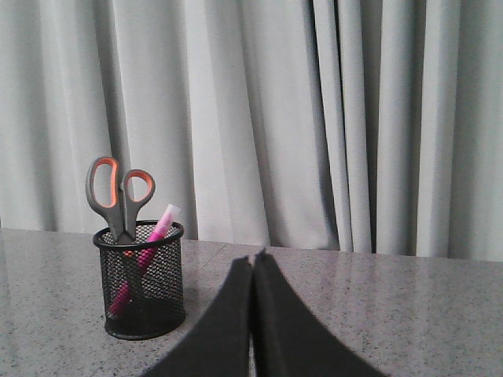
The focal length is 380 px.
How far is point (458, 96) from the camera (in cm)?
56.9
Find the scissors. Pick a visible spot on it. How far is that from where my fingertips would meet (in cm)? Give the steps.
Where the fingertips would meet: pixel (256, 284), depth ≈ 11.7 cm
Scissors: pixel (119, 214), depth ≈ 42.5 cm
Forward = object depth - fingertip depth = 42.5 - 11.7 = 30.8 cm
Right of the fingertips ≈ -14.9 cm
Down from the fingertips ≈ 0.5 cm
Total distance = √(forward² + right² + down²) = √(30.8² + (-14.9)² + 0.5²) = 34.2 cm
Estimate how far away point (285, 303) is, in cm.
8.4
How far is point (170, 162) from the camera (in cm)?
69.1
